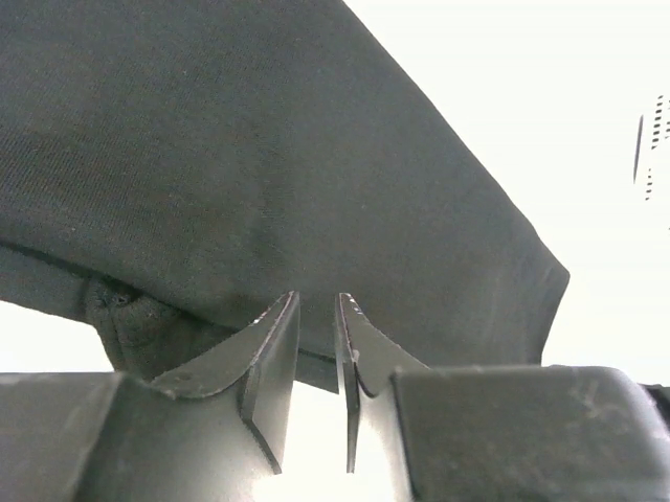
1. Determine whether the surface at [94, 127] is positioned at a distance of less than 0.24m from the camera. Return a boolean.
true
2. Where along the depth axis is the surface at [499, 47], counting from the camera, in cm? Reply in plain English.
In this image, the depth of the surface at [499, 47] is roughly 30.2cm.
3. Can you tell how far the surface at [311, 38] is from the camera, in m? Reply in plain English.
Looking through the camera, the surface at [311, 38] is about 0.180m away.
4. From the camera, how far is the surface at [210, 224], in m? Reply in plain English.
In camera coordinates, the surface at [210, 224] has a depth of 0.155m.
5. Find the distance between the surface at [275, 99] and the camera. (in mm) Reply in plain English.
The surface at [275, 99] appears at a camera distance of 171mm.
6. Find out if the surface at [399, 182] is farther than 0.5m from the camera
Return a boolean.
false
